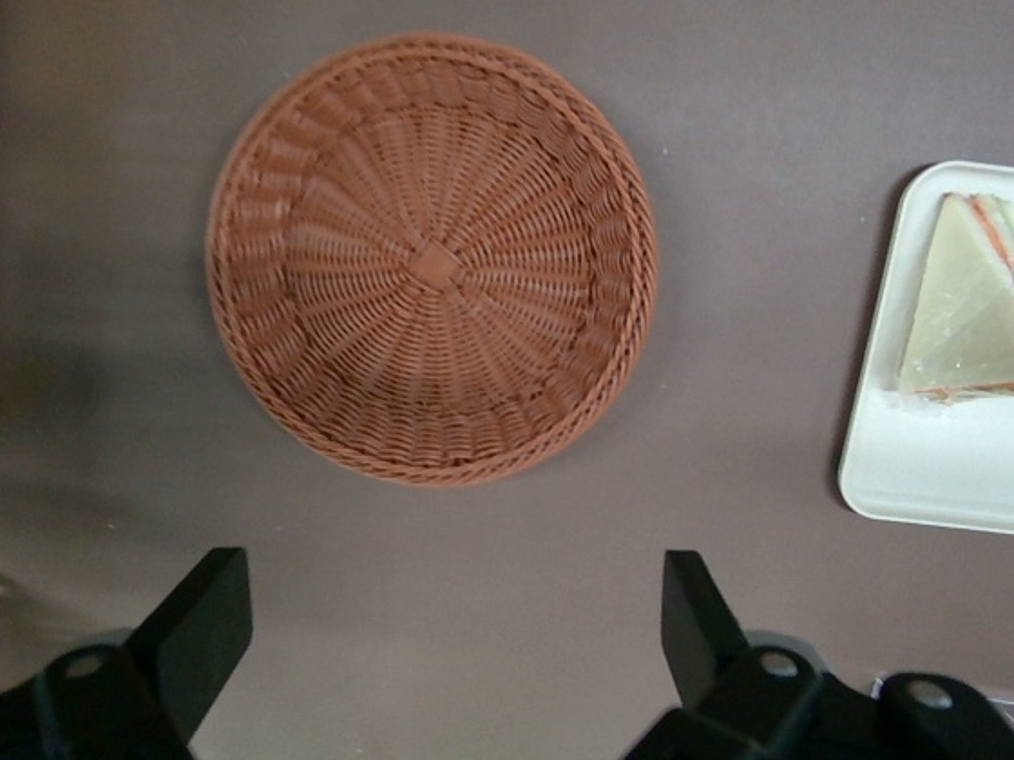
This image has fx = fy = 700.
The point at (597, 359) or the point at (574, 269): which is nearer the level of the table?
the point at (574, 269)
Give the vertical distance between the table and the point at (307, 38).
0.0 centimeters
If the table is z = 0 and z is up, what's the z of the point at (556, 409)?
4.6 centimeters
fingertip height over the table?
36.0 centimeters
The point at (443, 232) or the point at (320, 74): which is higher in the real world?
the point at (320, 74)
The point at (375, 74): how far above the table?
4.6 centimeters
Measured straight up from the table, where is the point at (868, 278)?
0.0 centimeters
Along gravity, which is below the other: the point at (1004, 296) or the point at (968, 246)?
the point at (968, 246)
